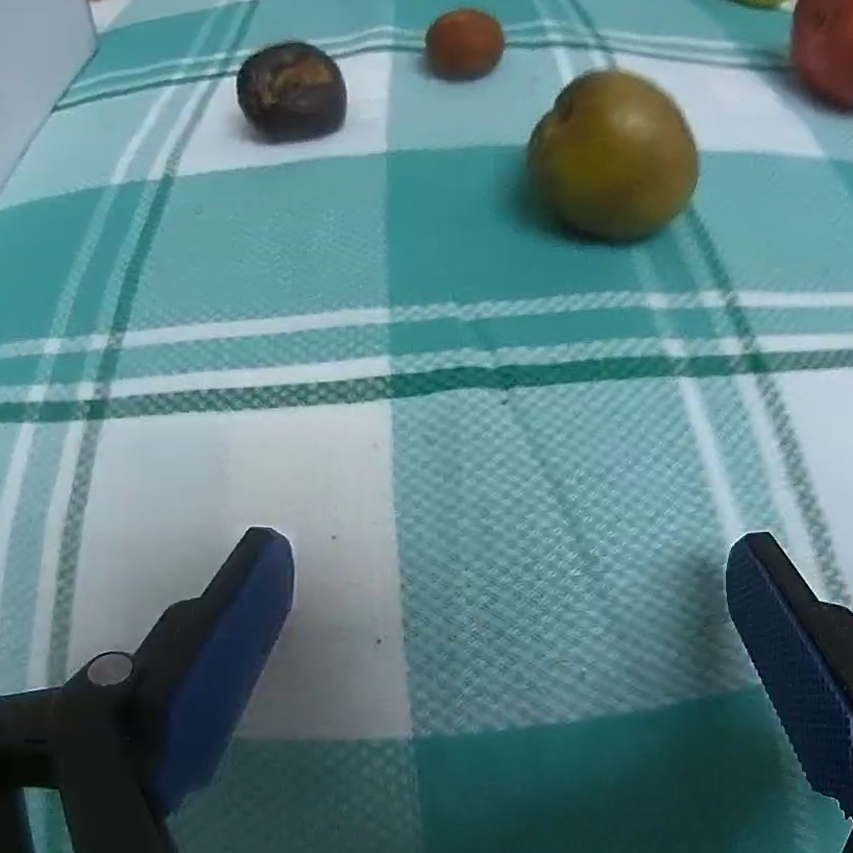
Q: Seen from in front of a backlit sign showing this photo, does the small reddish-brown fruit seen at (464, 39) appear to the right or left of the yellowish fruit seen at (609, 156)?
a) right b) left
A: b)
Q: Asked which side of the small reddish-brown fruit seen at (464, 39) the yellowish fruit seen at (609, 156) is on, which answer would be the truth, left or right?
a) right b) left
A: a)
